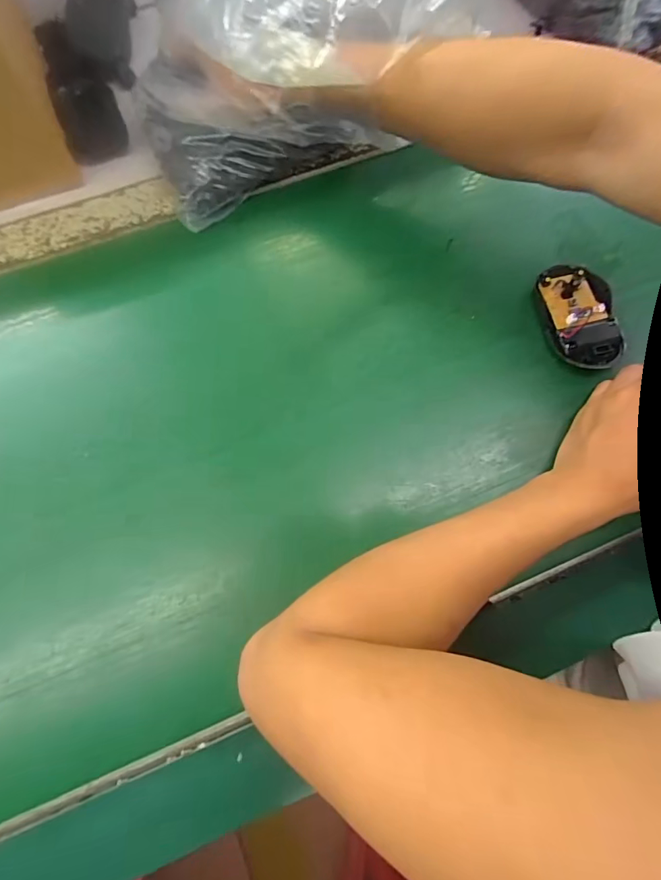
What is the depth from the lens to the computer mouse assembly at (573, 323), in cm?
37.4
